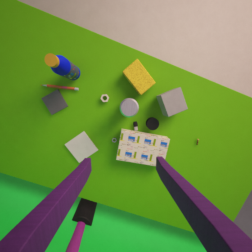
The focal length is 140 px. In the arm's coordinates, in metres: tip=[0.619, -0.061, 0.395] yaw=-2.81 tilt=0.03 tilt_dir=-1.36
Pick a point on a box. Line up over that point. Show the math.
Box: at (141, 147)
Going straight down, the gripper lands at: (122, 117)
Gap right in the image ~ 0.066 m
Gap up in the image ~ -0.104 m
Image right, in the arm's axes = (cos(yaw), sin(yaw)) = (cos(-2.81), sin(-2.81)) = (-0.946, -0.326)
Image up, in the arm's axes = (-sin(yaw), cos(yaw)) = (0.326, -0.946)
Move = gap right * image right + gap up * image up = 0.066 * (-0.946, -0.326) + (-0.104) * (0.326, -0.946) = (-0.096, 0.077) m
Target = tip + move = (0.619, -0.061) + (-0.096, 0.077) = (0.523, 0.016) m
Length of the move = sqrt((-0.096)**2 + 0.077**2) = 0.123 m
Already lined up (within 0.02 m)? 0.123 >= 0.02, so no
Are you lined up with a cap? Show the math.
Cap: at (152, 123)
Going straight down, the gripper lands at: (122, 117)
Gap right in the image ~ 0.105 m
Gap up in the image ~ -0.019 m
Image right, in the arm's axes = (cos(yaw), sin(yaw)) = (cos(-2.81), sin(-2.81)) = (-0.946, -0.326)
Image up, in the arm's axes = (-sin(yaw), cos(yaw)) = (0.326, -0.946)
Move = gap right * image right + gap up * image up = 0.105 * (-0.946, -0.326) + (-0.019) * (0.326, -0.946) = (-0.106, -0.016) m
Target = tip + move = (0.619, -0.061) + (-0.106, -0.016) = (0.513, -0.077) m
Length of the move = sqrt((-0.106)**2 + (-0.016)**2) = 0.107 m
Lined up (within 0.02 m)? 0.107 >= 0.02, so no
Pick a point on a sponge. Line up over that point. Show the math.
Sponge: at (138, 77)
Going straight down, the gripper lands at: (122, 117)
Gap right in the image ~ 0.053 m
Gap up in the image ~ 0.136 m
Image right, in the arm's axes = (cos(yaw), sin(yaw)) = (cos(-2.81), sin(-2.81)) = (-0.946, -0.326)
Image up, in the arm's axes = (-sin(yaw), cos(yaw)) = (0.326, -0.946)
Move = gap right * image right + gap up * image up = 0.053 * (-0.946, -0.326) + 0.136 * (0.326, -0.946) = (-0.006, -0.146) m
Target = tip + move = (0.619, -0.061) + (-0.006, -0.146) = (0.613, -0.207) m
Length of the move = sqrt((-0.006)**2 + (-0.146)**2) = 0.146 m
Already lined up (within 0.02 m)? 0.146 >= 0.02, so no
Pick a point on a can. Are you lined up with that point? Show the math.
Can: at (129, 107)
Going straight down, the gripper lands at: (122, 117)
Gap right in the image ~ 0.018 m
Gap up in the image ~ 0.043 m
Image right, in the arm's axes = (cos(yaw), sin(yaw)) = (cos(-2.81), sin(-2.81)) = (-0.946, -0.326)
Image up, in the arm's axes = (-sin(yaw), cos(yaw)) = (0.326, -0.946)
Move = gap right * image right + gap up * image up = 0.018 * (-0.946, -0.326) + 0.043 * (0.326, -0.946) = (-0.003, -0.047) m
Target = tip + move = (0.619, -0.061) + (-0.003, -0.047) = (0.616, -0.108) m
Length of the move = sqrt((-0.003)**2 + (-0.047)**2) = 0.047 m
Lined up (within 0.02 m)? 0.047 >= 0.02, so no
